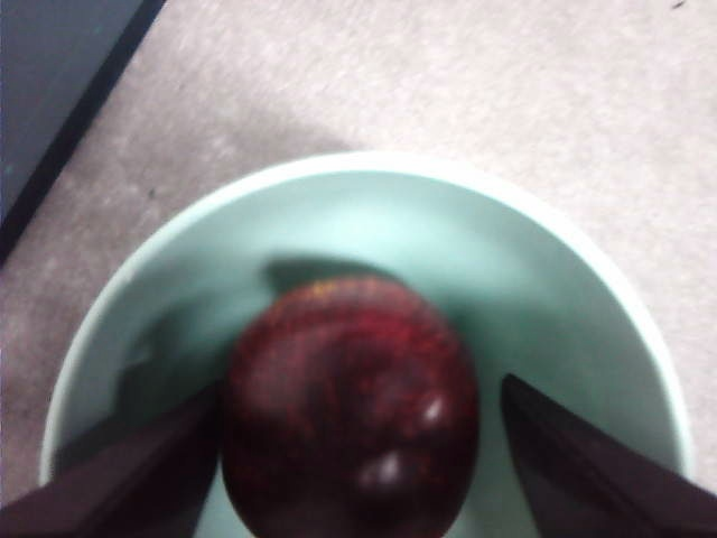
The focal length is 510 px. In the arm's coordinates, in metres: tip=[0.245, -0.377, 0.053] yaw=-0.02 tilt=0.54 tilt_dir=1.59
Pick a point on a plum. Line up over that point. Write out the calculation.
Plum: pixel (350, 407)
Where the gripper would land: (371, 392)
Offset right in the image: about -0.004 m
Offset up in the image: about -0.001 m
Image right, in the arm's axes = (cos(yaw), sin(yaw)) = (cos(-0.02), sin(-0.02)) = (1.000, -0.020)
Image up, in the arm's axes = (-sin(yaw), cos(yaw)) = (0.020, 1.000)
Move = offset right * image right + offset up * image up = -0.004 * (1.000, -0.020) + (-0.001) * (0.020, 1.000) = (-0.004, -0.001) m
Goal = tip + move = (0.245, -0.377) + (-0.004, -0.001) = (0.241, -0.378) m
Distance to move = sqrt((-0.004)^2 + (-0.001)^2) = 0.004 m
Already lined up (within 0.02 m)? 0.004 < 0.02, so yes
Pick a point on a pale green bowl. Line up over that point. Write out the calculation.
Pale green bowl: pixel (583, 291)
Where the gripper would land: (371, 392)
Offset right in the image: about 0.046 m
Offset up in the image: about 0.022 m
Image right, in the arm's axes = (cos(yaw), sin(yaw)) = (cos(-0.02), sin(-0.02)) = (1.000, -0.020)
Image up, in the arm's axes = (-sin(yaw), cos(yaw)) = (0.020, 1.000)
Move = offset right * image right + offset up * image up = 0.046 * (1.000, -0.020) + 0.022 * (0.020, 1.000) = (0.046, 0.021) m
Goal = tip + move = (0.245, -0.377) + (0.046, 0.021) = (0.291, -0.356) m
Distance to move = sqrt(0.046^2 + 0.021^2) = 0.051 m
Already lined up (within 0.02 m)? 0.051 >= 0.02, so no
